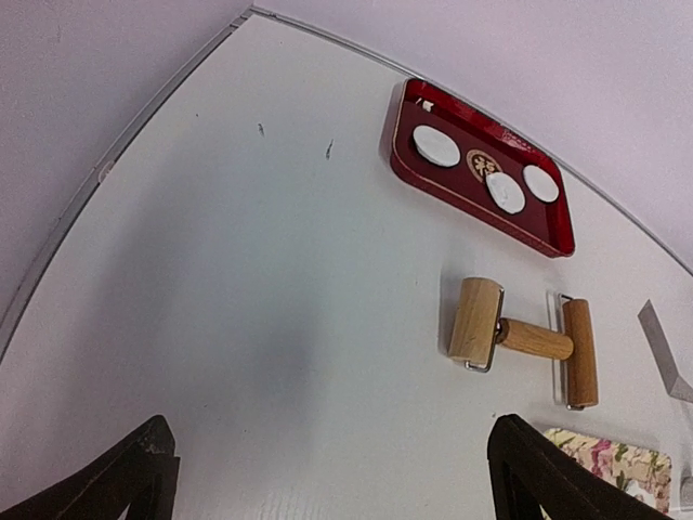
Answer this for the image: the spot at (126, 36) closer to the camera than the spot at (652, 211)?
A. Yes B. No
-> A
Answer this for the image: the spot at (258, 113) closer to the camera than the spot at (489, 329)?
A. Yes B. No
-> B
What distance separates the spot at (435, 273) from the camera?
A. 5.8 in B. 11.7 in
-> B
Quick one: depth of the spot at (399, 282)?
A. 11.0 in B. 18.7 in C. 31.8 in
-> A
what is distance between the spot at (539, 377) and the spot at (489, 329)
A. 1.6 in B. 5.7 in C. 3.8 in D. 2.5 in
-> C
